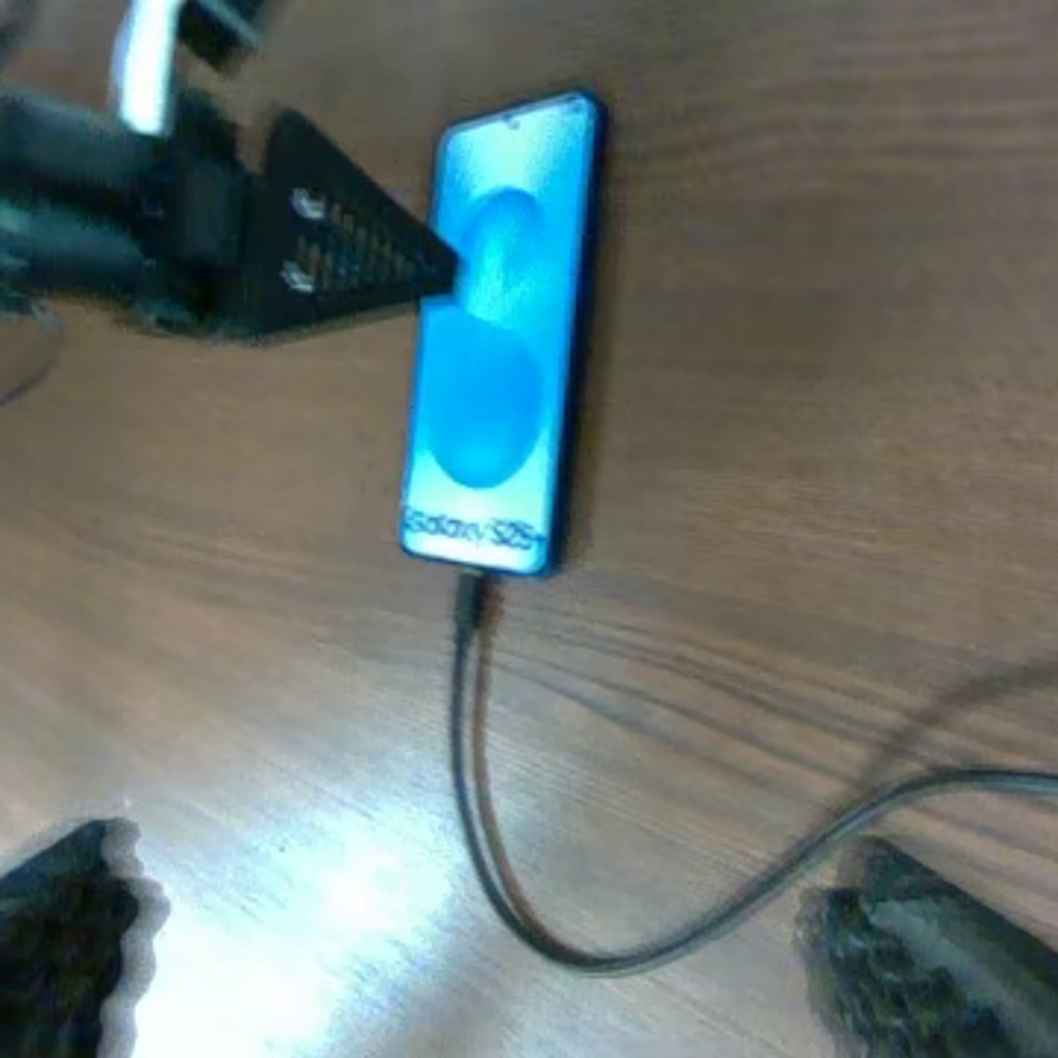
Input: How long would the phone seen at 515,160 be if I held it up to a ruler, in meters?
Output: The length of the phone seen at 515,160 is about 0.158 meters.
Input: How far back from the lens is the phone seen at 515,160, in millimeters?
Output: The distance from the camera to the phone seen at 515,160 is 327 millimeters.
